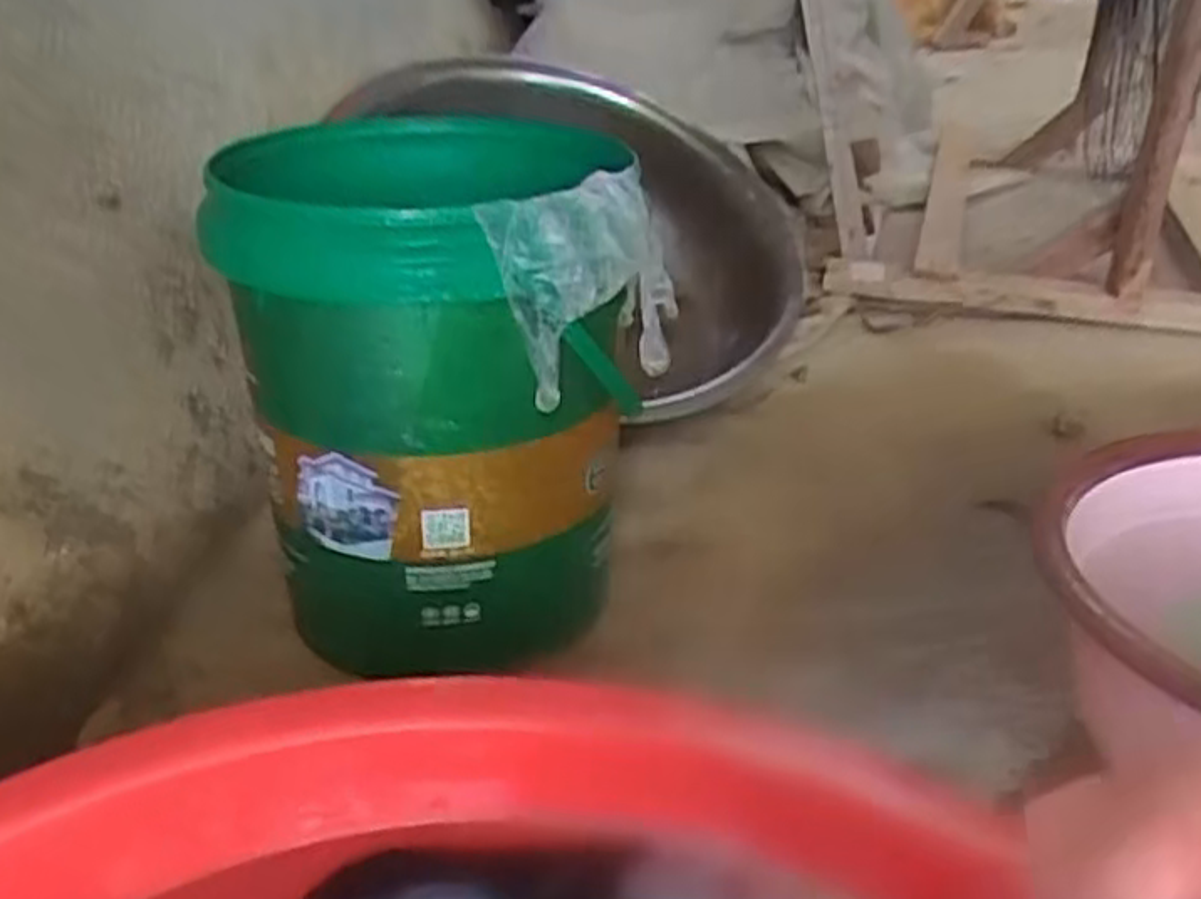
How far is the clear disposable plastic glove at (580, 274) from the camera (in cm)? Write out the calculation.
Edge pixels: (591, 173), (656, 375)
True size: about 13.4 cm
Size in the image = sqrt((656 - 591)^2 + (375 - 173)^2) = 212 px
Focal length: about 1110 px
Depth = focal length * true size / size in the image = 1110 * 13.4 / 212 = 70.2 cm
